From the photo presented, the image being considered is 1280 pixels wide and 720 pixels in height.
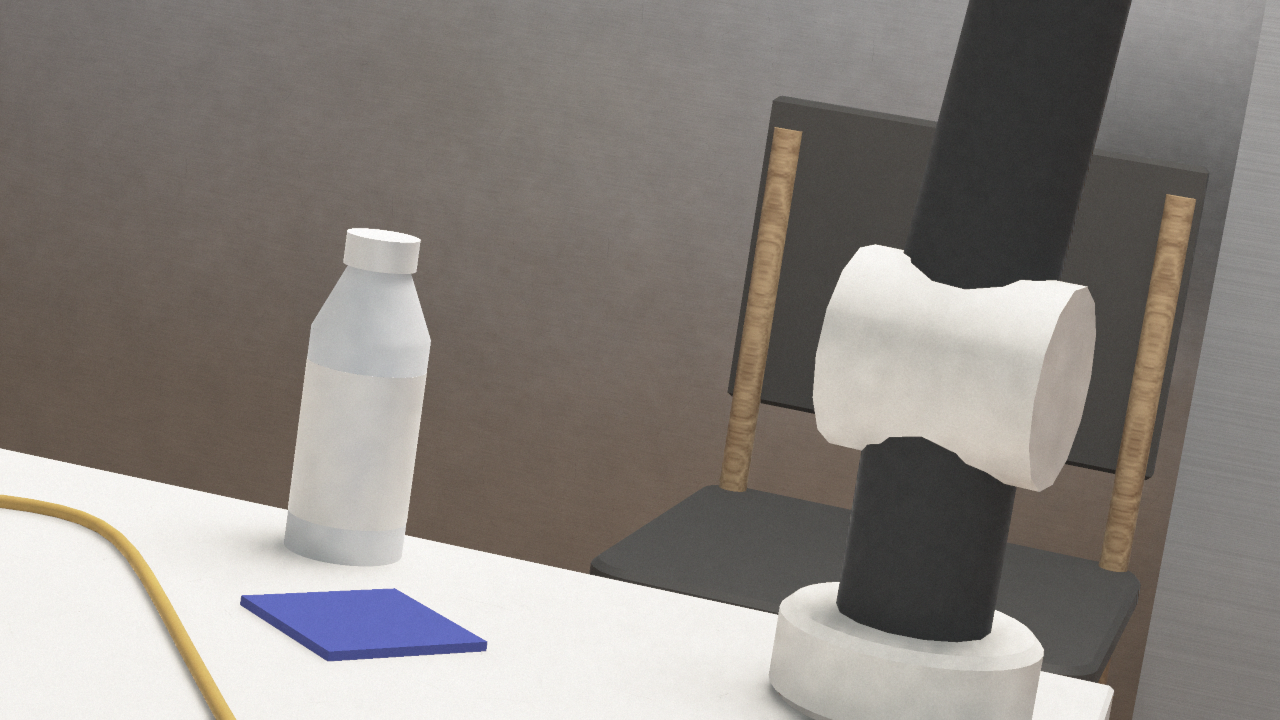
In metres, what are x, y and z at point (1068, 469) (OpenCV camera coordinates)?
(0.558, 0.143, 3.395)

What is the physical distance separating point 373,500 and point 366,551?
2.2cm

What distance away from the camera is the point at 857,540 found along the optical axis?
95.9 cm

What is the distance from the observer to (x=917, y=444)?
0.937m

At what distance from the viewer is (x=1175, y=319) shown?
8.007ft

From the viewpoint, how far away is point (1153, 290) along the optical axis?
7.983 ft

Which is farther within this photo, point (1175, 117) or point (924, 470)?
point (1175, 117)

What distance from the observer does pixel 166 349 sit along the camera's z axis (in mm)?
3751

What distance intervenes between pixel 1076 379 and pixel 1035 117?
0.321 ft

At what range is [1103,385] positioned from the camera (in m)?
2.468

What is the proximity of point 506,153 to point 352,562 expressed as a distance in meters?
2.529

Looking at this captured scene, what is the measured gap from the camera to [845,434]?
95.4 centimetres

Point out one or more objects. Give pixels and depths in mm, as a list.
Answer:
- tile (362, 624): 971 mm

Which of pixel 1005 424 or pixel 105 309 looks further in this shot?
pixel 105 309

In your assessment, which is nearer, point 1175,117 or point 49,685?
point 49,685

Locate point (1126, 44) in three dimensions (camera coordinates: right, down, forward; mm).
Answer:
(617, -400, 3306)

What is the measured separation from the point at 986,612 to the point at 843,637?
58 mm

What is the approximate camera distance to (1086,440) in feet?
8.133
